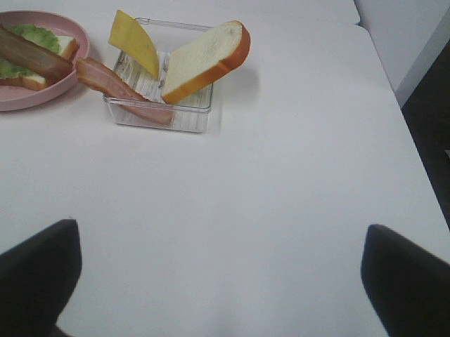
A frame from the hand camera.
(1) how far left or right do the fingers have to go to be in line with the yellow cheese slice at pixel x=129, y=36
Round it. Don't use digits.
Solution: Left: twelve centimetres.
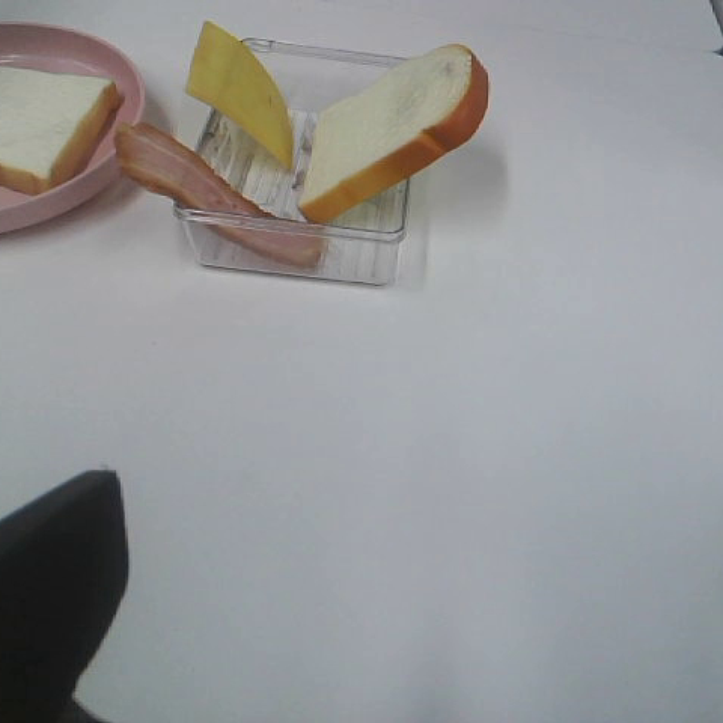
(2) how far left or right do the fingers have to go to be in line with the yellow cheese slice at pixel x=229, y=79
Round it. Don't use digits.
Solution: Left: twelve centimetres.
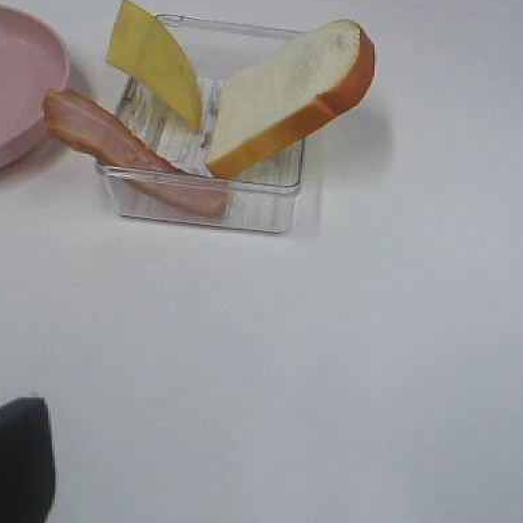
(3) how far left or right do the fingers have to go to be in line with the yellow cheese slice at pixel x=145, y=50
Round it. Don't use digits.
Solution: Left: twelve centimetres.
